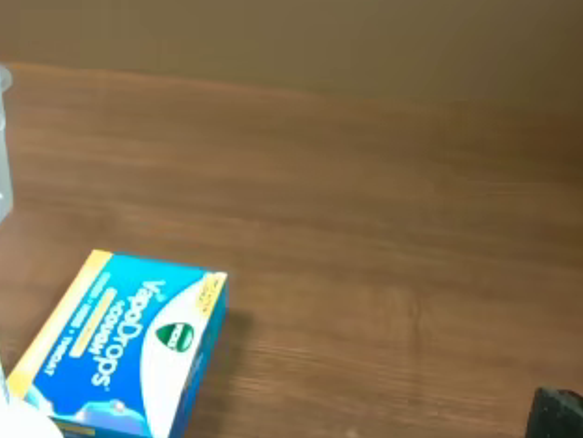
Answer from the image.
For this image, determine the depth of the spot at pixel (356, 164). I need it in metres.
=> 0.510
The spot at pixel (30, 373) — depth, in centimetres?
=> 27.2
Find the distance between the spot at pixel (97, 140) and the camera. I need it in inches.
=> 19.8
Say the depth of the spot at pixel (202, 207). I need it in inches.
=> 17.3
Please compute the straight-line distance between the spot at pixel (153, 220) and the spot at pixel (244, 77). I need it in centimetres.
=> 25.4
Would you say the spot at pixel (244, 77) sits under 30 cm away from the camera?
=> No
